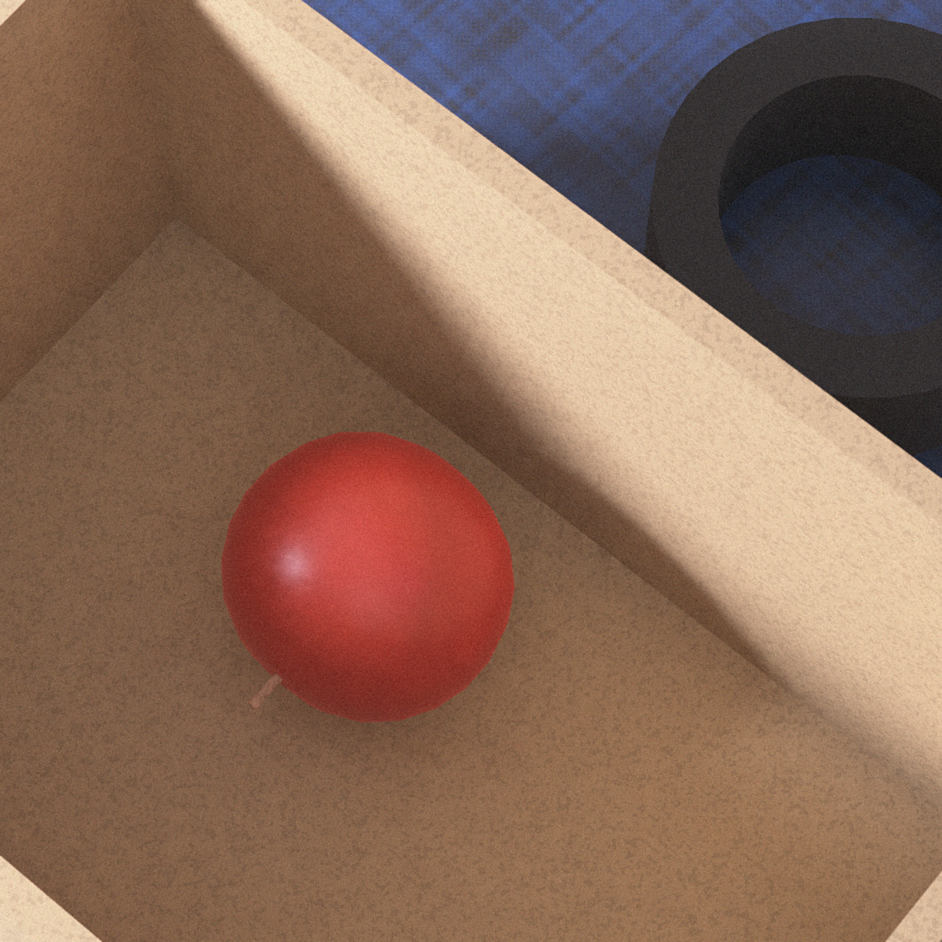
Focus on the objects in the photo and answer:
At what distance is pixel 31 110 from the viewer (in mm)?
801

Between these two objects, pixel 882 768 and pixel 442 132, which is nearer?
pixel 442 132

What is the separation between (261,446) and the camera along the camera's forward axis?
901mm

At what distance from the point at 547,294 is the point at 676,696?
0.149 m

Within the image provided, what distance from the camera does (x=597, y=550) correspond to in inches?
35.05

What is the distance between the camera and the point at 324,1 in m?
0.953

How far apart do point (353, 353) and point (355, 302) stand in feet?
0.122

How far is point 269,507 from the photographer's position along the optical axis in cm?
82.5

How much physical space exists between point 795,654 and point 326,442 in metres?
0.131

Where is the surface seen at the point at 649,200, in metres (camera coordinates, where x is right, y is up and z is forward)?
(0.050, 0.076, 0.931)

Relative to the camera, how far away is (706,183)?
2.885 feet

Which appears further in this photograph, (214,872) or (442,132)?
(214,872)

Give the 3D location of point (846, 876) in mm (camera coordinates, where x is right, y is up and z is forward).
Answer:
(97, -105, 859)

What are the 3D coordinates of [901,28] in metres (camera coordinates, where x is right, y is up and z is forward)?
(0.116, 0.119, 0.896)

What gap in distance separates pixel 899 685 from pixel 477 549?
109 millimetres

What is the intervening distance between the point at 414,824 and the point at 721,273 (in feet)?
0.538

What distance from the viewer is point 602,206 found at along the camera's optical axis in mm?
930

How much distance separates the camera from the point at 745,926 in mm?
854

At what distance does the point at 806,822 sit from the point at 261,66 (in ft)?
0.800

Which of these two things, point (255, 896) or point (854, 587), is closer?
point (854, 587)

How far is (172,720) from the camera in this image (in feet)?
2.864
